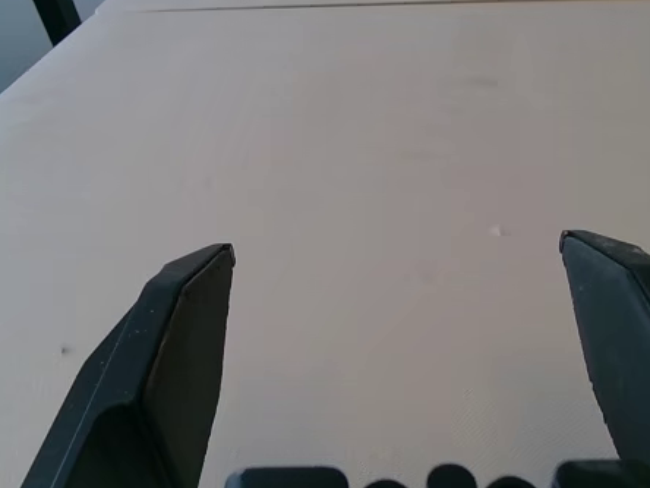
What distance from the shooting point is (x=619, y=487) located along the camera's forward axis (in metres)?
0.060

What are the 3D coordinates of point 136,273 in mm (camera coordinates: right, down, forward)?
(-72, 11, 226)

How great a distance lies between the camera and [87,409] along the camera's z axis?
0.259ft

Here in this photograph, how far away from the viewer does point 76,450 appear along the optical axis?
7.3 centimetres

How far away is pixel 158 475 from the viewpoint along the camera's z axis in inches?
3.48

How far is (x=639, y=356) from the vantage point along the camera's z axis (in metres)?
0.088

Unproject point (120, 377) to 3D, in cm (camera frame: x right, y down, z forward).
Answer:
(-2.9, 1.9, 8.3)

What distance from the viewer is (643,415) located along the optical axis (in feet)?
0.282

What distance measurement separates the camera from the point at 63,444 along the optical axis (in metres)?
0.075

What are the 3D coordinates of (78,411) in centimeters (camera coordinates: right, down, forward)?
(-3.3, 2.2, 7.9)

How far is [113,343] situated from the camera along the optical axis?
3.53 inches

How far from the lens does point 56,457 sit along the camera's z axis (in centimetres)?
7.3
